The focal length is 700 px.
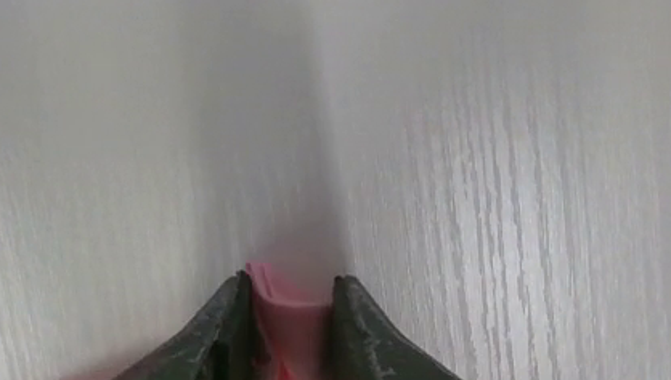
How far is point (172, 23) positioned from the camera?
13.9cm

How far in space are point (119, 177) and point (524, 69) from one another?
0.086 m

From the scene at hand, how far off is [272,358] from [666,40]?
10.5 centimetres

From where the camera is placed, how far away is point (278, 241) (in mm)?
147

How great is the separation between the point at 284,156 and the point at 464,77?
0.132ft

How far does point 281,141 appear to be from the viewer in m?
0.144

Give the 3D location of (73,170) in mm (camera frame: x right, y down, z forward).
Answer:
(-55, -4, 143)

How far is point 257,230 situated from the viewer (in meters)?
0.147

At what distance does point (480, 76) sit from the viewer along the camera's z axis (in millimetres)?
143

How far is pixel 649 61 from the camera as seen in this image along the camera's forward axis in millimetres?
144

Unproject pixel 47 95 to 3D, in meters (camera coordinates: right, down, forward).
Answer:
(-0.059, -0.019, 0.140)

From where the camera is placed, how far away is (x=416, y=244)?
0.148 m

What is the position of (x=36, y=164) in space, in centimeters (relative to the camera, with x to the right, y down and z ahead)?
(-6.3, -0.5, 14.3)

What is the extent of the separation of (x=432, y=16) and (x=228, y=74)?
0.043 meters

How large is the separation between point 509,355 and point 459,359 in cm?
1.1

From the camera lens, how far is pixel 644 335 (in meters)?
0.154

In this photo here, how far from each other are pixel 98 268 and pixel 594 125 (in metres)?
0.109

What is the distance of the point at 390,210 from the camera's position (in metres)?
0.147
